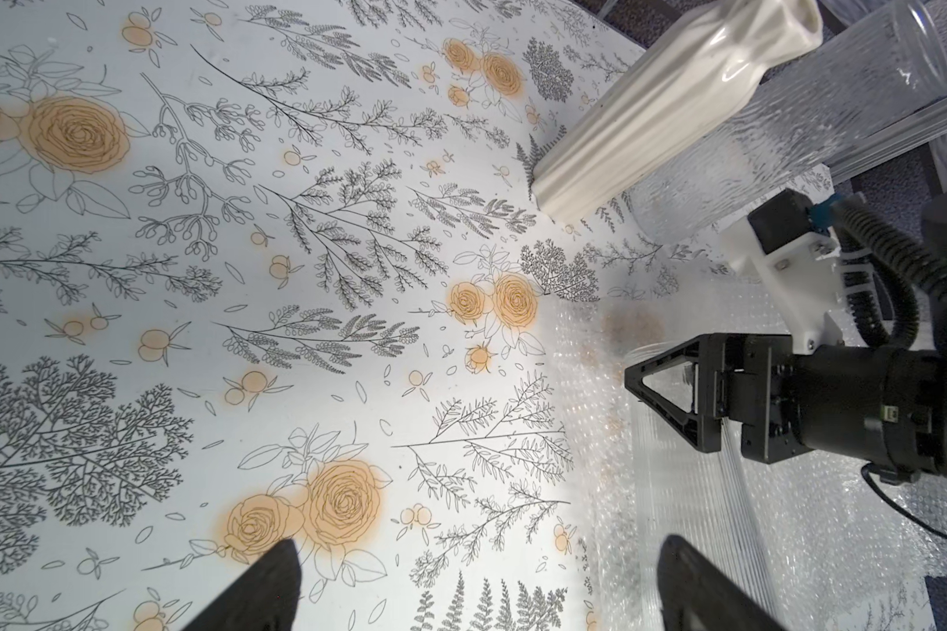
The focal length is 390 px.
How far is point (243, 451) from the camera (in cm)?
19.8
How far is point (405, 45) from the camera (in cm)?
29.9
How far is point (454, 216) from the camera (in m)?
0.288
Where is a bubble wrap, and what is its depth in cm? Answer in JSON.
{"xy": [792, 524], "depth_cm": 40.0}
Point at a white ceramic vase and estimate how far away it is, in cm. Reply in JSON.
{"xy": [695, 76], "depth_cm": 20.8}
